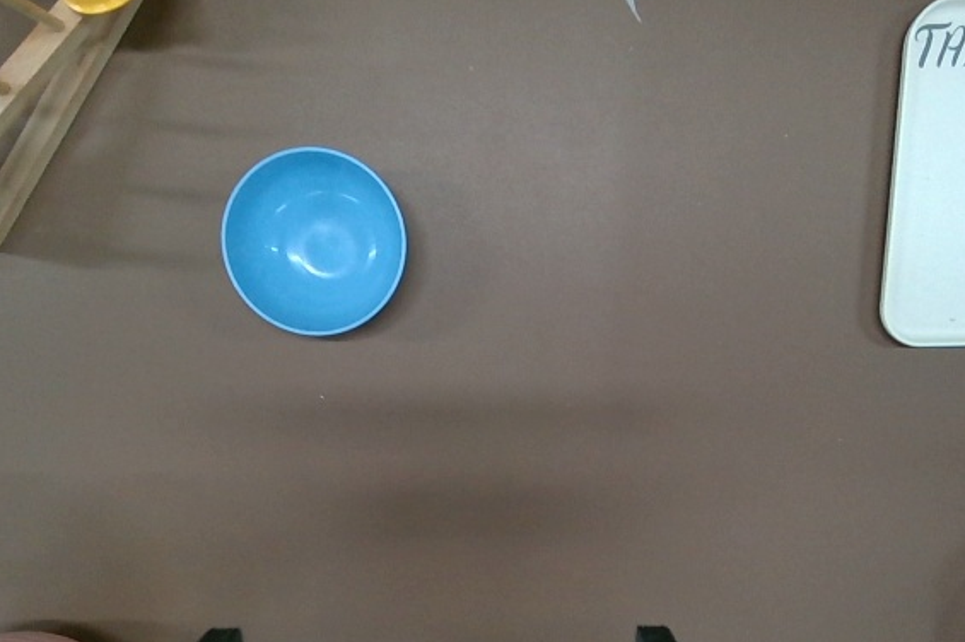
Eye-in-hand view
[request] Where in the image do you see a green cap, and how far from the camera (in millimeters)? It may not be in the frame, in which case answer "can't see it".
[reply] can't see it
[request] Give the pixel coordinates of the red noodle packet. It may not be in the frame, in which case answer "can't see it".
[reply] can't see it
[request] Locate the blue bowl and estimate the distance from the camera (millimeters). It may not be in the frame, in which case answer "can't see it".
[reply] (311, 243), 522 mm
